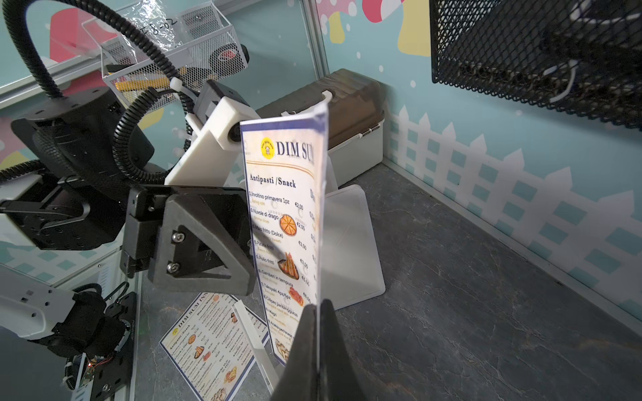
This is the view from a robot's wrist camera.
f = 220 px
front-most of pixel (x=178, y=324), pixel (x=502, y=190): pixel (x=502, y=190)
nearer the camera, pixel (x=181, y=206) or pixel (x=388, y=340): pixel (x=181, y=206)
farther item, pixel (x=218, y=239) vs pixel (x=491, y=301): pixel (x=491, y=301)
